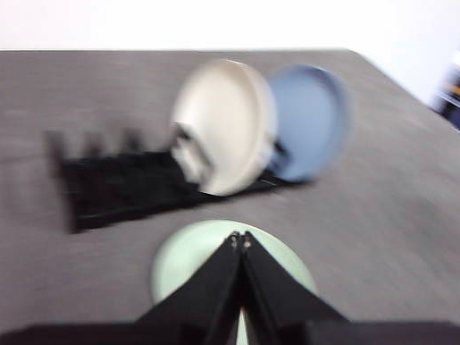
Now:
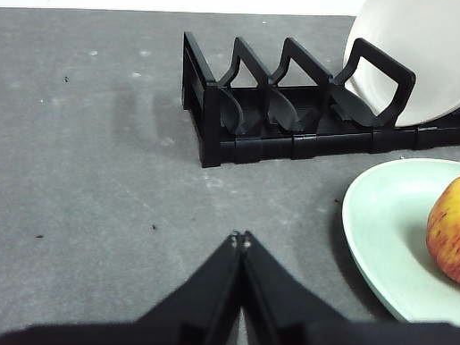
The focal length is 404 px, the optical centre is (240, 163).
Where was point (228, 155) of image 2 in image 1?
[87, 224]
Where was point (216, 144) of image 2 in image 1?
[76, 217]
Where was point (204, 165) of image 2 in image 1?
[68, 232]
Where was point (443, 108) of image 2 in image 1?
[228, 185]
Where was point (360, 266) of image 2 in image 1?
hidden
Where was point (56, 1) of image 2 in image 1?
out of view
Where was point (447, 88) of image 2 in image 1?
[234, 169]
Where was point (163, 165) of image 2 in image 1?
[40, 237]
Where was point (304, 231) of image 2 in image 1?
[136, 278]
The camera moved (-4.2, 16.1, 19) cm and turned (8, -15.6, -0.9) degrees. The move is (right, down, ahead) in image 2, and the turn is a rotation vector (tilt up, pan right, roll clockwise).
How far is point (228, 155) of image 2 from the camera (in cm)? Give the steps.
Same point in image 1: (87, 224)
Lens distortion: small
Corrected for the turn = (87, 224) rotated by (-8, 15.6, 0.9) degrees = (200, 276)
Parallax in y = 276 - 155 = 121 px
Pixels from centre = 276 - 163 = 113 px
Depth = (focal length × move down - pixels from centre × move ahead) / parallax = (404 × 16.1 - 113 × 19) / 121 = (6504.4 - 2147) / 121 = 4357.4 / 121 = 36.0 cm
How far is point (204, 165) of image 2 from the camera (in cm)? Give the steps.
Same point in image 1: (68, 232)
Lens distortion: small
Corrected for the turn = (68, 232) rotated by (-8, 15.6, 0.9) degrees = (182, 283)
Parallax in y = 283 - 165 = 118 px
Pixels from centre = 283 - 163 = 120 px
Depth = (focal length × move down - pixels from centre × move ahead) / parallax = (404 × 16.1 - 120 × 19) / 118 = (6504.4 - 2280) / 118 = 4224.4 / 118 = 35.8 cm
